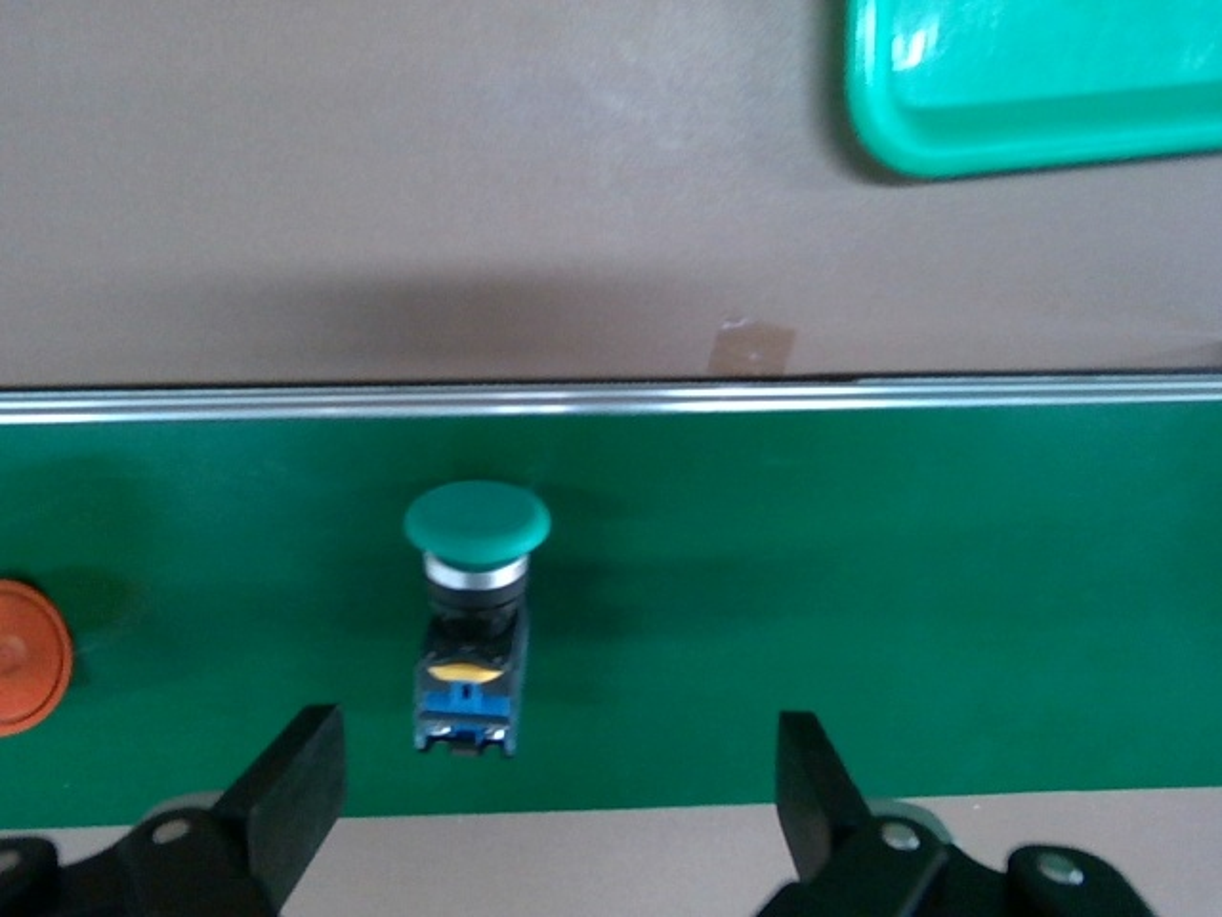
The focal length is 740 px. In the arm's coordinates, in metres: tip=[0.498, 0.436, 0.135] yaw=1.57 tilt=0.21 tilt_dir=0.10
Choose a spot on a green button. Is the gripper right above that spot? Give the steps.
Green button: pixel (474, 616)
Going straight down, the gripper lands at: (573, 579)
Gap right in the picture: about -0.027 m
Gap up in the picture: about 0.001 m
Picture right, in the arm's axes = (cos(yaw), sin(yaw)) = (cos(1.57), sin(1.57)) = (0.001, 1.000)
Picture up, in the arm's axes = (-sin(yaw), cos(yaw)) = (-1.000, 0.001)
Move = gap right * picture right + gap up * picture up = -0.027 * (0.001, 1.000) + 0.001 * (-1.000, 0.001) = (-0.001, -0.027) m
Goal = tip + move = (0.498, 0.436) + (-0.001, -0.027) = (0.497, 0.409) m
Distance to move = sqrt((-0.001)^2 + (-0.027)^2) = 0.027 m
Lined up (within 0.02 m)? 0.027 >= 0.02, so no
